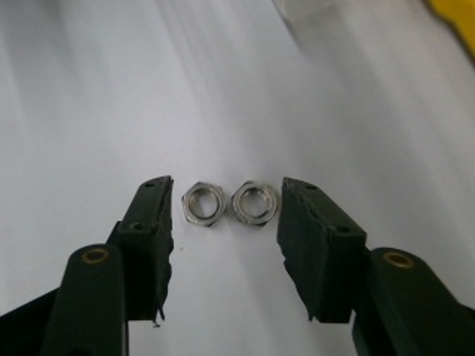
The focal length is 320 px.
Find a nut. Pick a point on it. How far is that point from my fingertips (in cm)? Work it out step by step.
Where the fingertips would meet: at (219, 196), depth ≈ 11.2 cm
Nut: at (202, 189), depth ≈ 16.7 cm
Ahead = object depth - fingertip depth = 16.7 - 11.2 = 5.5 cm
Right of the fingertips ≈ -0.4 cm
Down from the fingertips ≈ -0.1 cm
Total distance = √(ahead² + right² + down²) = √(5.5² + (-0.4)² + (-0.1)²) = 5.5 cm
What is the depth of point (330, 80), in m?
0.179
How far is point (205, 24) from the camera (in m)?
0.196
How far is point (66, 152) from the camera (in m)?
0.188
